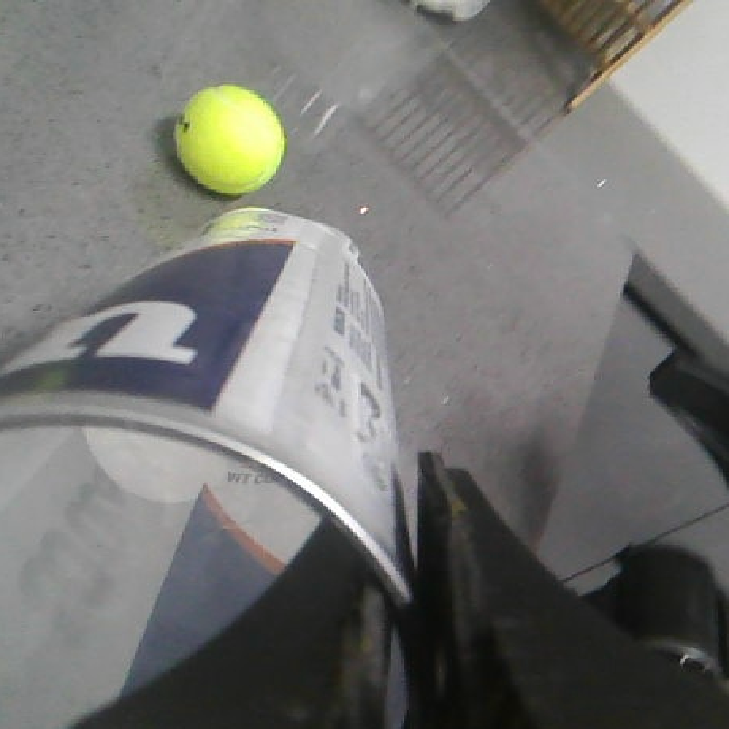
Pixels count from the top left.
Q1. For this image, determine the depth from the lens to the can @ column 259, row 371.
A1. 10.4 cm.

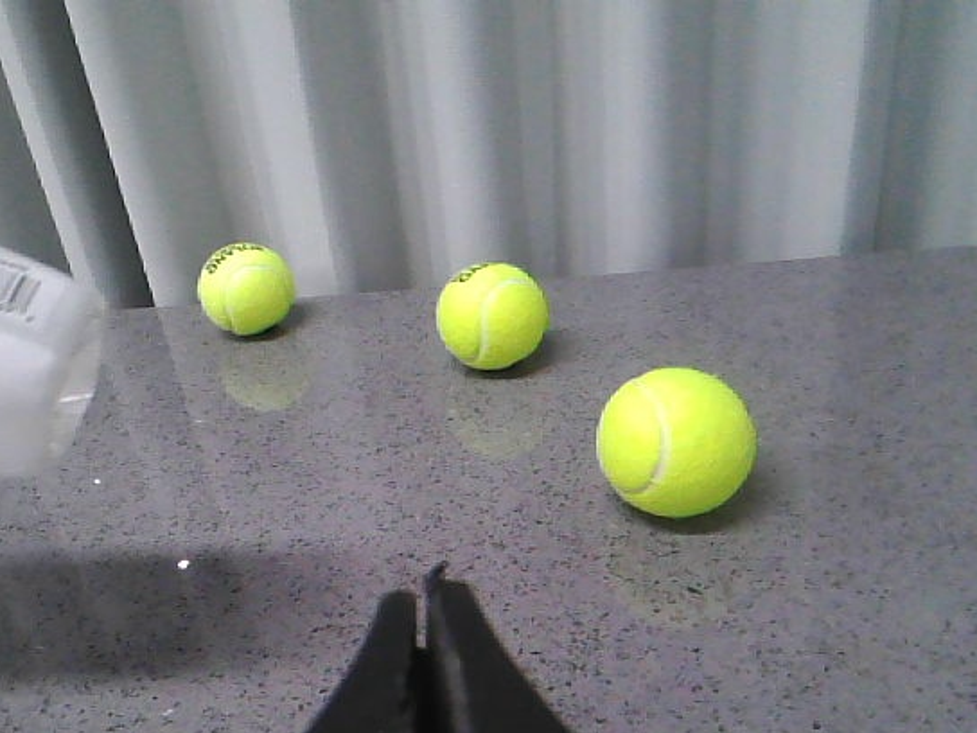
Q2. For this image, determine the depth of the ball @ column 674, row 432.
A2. 36.7 cm.

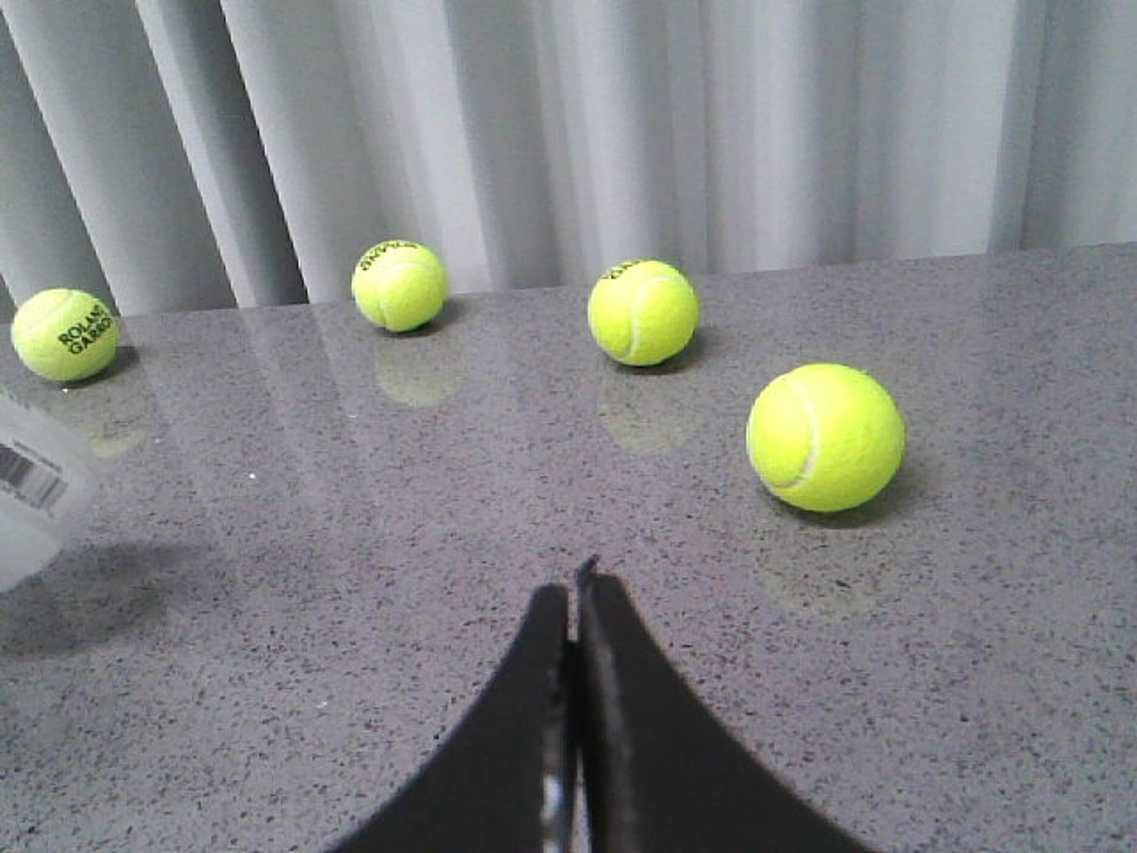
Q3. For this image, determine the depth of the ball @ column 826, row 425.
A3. 36.7 cm.

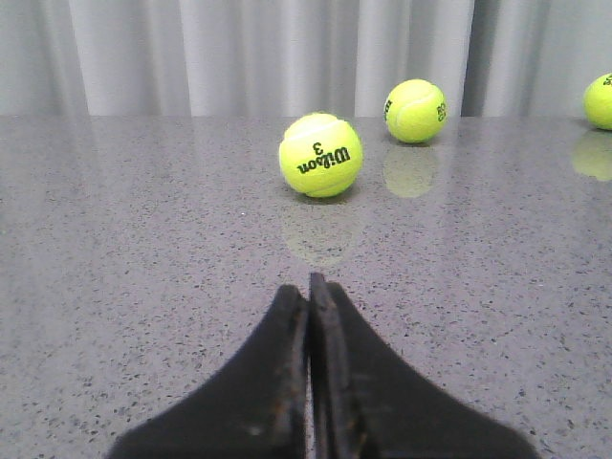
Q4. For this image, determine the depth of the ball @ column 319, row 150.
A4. 35.7 cm.

